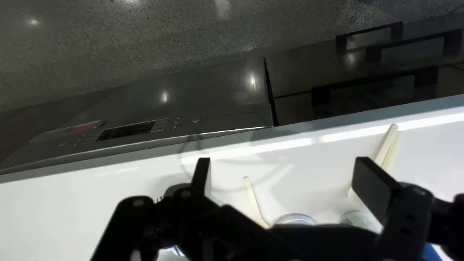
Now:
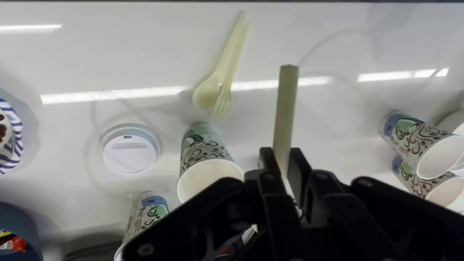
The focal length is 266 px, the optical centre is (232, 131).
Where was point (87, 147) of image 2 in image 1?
hidden
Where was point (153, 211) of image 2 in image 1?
out of view
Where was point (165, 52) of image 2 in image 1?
[326, 160]
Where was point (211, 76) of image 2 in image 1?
hidden
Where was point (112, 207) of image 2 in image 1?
out of view
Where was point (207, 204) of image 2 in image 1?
on the gripper
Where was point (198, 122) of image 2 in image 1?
[353, 209]
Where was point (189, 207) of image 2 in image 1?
on the gripper
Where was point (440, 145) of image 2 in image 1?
out of view
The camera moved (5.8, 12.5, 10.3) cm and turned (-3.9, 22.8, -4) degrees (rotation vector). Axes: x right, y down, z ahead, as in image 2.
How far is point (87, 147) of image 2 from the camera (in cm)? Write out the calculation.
Match in image 1: hidden, so can't triangulate
Depth ≈ 39.3 cm
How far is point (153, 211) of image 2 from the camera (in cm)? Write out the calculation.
Match in image 1: out of view, so can't triangulate
Depth ≈ 42.2 cm
